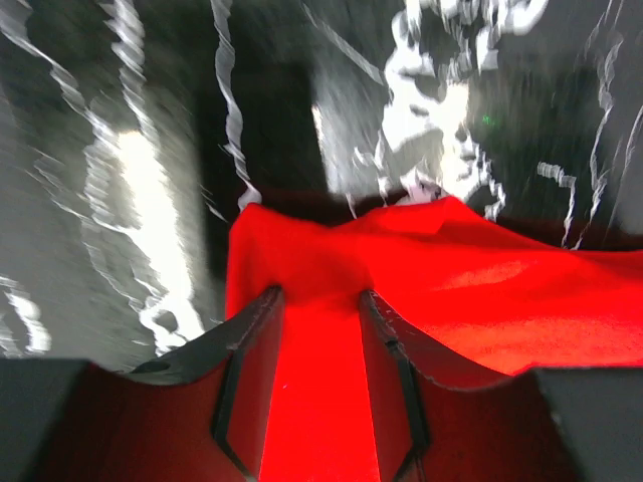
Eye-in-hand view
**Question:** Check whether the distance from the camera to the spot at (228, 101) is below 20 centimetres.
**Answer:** Yep.

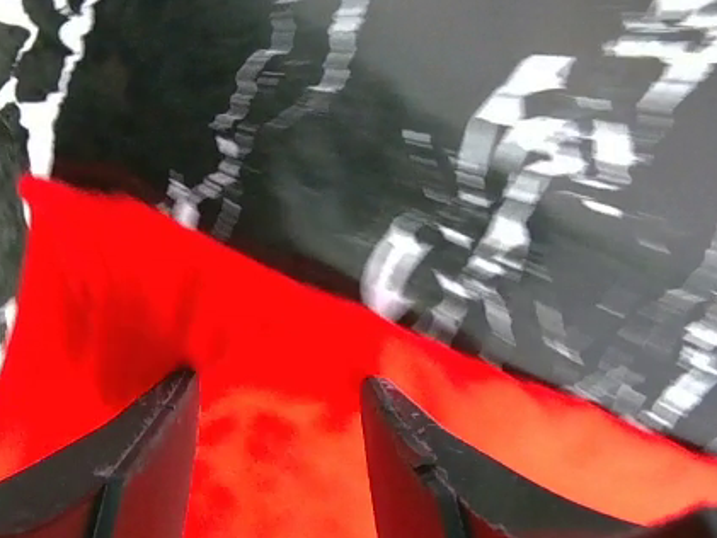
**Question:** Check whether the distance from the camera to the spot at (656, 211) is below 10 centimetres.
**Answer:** Nope.

